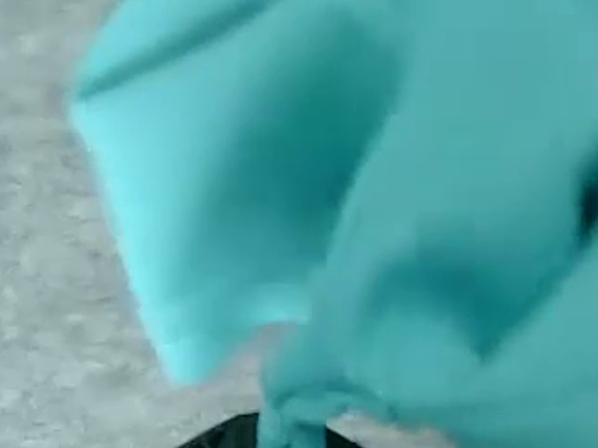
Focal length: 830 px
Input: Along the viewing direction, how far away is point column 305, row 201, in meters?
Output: Maybe 0.139 m.
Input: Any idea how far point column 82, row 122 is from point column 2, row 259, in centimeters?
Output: roughly 3.2 cm
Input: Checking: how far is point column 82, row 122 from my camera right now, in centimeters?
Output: Around 14.8 cm.
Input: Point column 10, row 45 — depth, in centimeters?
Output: I'd estimate 15.0 cm.
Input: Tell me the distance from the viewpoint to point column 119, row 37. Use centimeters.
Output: 14.2 cm or so.
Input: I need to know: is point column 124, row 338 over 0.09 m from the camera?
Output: Yes
